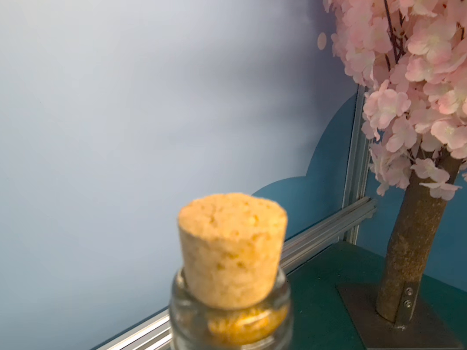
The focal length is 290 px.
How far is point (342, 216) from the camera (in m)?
0.623
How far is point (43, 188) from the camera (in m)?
0.283
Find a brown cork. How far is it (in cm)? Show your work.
Position in the image: (233, 227)
Opposite edges: (183, 254), (281, 248)
Apparent size = √((281 - 183)² + (254 - 248)²) = 98 px
Physical size ≈ 1.9 cm
Depth = focal length × physical size / apparent size = 290 × 1.9 / 98 = 5.6 cm
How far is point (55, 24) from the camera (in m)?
0.254
